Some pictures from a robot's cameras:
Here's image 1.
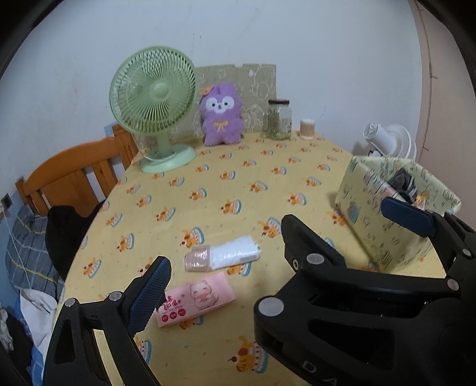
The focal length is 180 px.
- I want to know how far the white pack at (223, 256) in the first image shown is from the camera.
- Roughly 21.2 centimetres from the viewpoint.
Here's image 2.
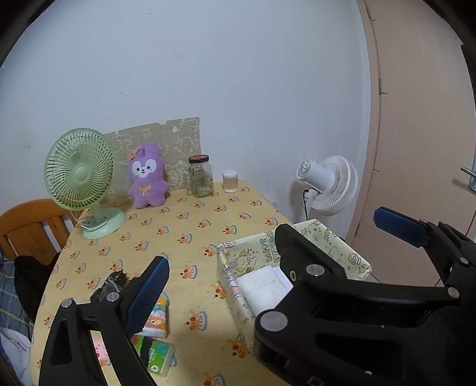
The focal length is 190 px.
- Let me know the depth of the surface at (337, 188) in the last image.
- 70.7 centimetres.
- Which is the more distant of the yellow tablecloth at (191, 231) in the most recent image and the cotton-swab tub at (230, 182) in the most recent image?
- Looks like the cotton-swab tub.
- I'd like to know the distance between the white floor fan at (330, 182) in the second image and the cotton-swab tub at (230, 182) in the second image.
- Roughly 43.6 centimetres in a straight line.
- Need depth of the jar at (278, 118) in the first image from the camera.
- About 54.6 centimetres.
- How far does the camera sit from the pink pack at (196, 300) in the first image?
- Looks like 17.3 centimetres.
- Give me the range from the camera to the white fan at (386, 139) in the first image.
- Somewhere near 55.8 centimetres.
